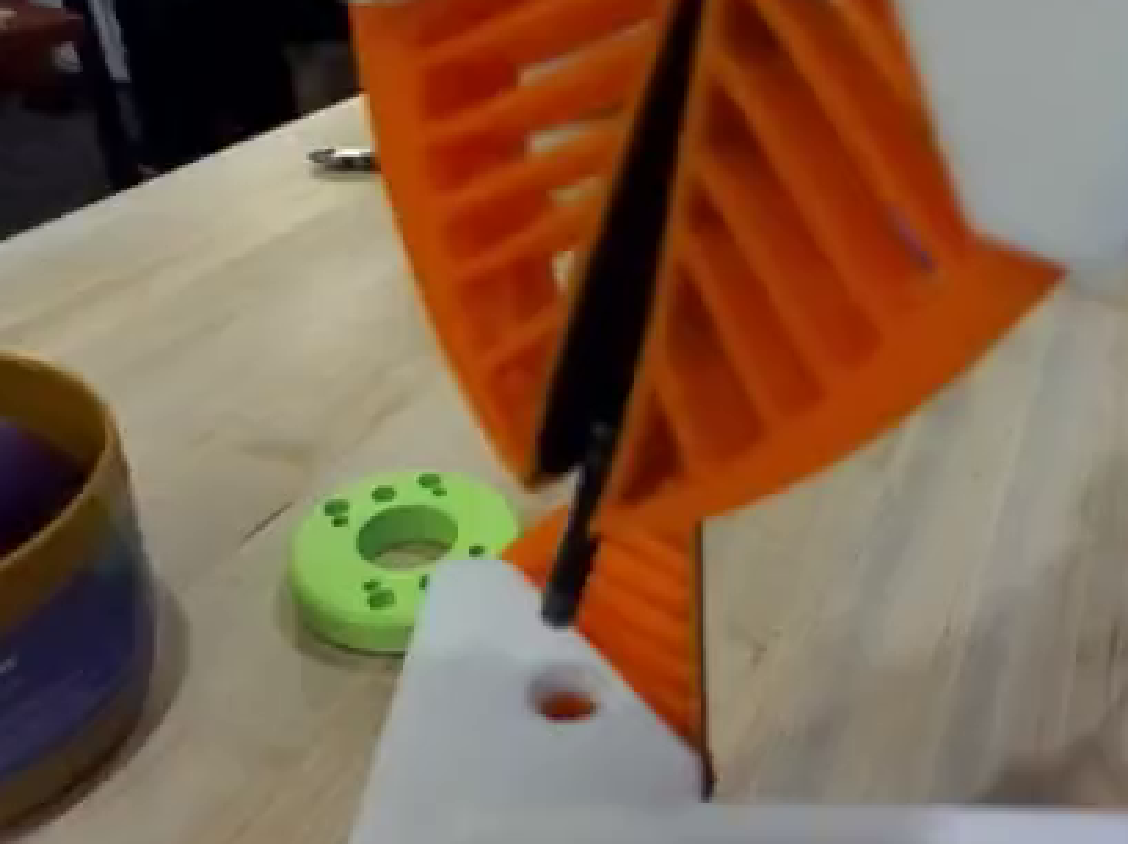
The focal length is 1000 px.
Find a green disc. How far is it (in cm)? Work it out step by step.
Position in the image: (439, 517)
Opposite edges: (310, 627), (462, 475)
Size in pixels = sqrt((462 - 310)^2 + (627 - 475)^2) = 215 px
Real size: about 8.6 cm
Distance from the camera = focal length * real size / size in pixels = 1000 * 8.6 / 215 = 40.0 cm
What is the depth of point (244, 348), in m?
0.528
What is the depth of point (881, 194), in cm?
10.2
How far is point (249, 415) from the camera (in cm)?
48.0
